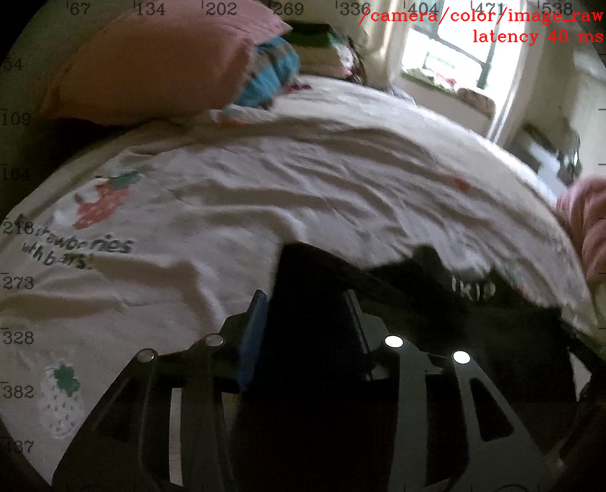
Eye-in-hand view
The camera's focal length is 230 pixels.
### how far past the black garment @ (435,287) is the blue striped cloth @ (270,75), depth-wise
around 0.240 meters

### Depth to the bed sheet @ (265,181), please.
around 0.276 meters

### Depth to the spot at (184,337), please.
around 0.142 meters

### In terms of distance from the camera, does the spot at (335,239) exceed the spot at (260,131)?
no

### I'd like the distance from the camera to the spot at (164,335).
around 0.138 meters

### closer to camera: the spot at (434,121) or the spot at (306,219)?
the spot at (306,219)

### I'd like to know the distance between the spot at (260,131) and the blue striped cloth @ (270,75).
around 0.207 meters

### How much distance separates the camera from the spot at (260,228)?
around 0.224 meters

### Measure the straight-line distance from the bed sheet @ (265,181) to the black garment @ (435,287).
around 0.222 meters

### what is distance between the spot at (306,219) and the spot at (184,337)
around 0.163 meters

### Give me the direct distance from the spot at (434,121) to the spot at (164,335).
around 1.293 meters

